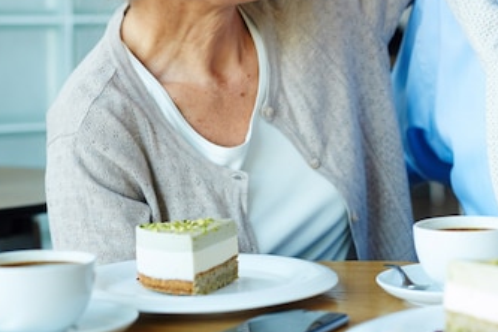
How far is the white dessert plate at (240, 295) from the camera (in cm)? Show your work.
Edges: (93, 291), (339, 279)
Real size parallel to the image plane: about 25.7 cm
Size in the image = sqrt((339 - 93)^2 + (291 - 279)^2) = 246 px
Focal length: about 1160 px
Distance from the camera = focal length * real size / size in the image = 1160 * 25.7 / 246 = 121.2 cm
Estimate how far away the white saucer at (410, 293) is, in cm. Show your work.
Edges: (378, 285), (441, 285)
Real size parallel to the image plane: about 6.5 cm
Size in the image = 441 - 378 = 63 px
Distance from the camera = focal length * real size / size in the image = 1160 * 6.5 / 63 = 119.7 cm
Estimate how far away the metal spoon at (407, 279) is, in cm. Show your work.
Edges: (388, 265), (422, 291)
Real size parallel to the image plane: about 4.5 cm
Size in the image = sqrt((422 - 388)^2 + (291 - 265)^2) = 43 px
Distance from the camera = focal length * real size / size in the image = 1160 * 4.5 / 43 = 121.4 cm
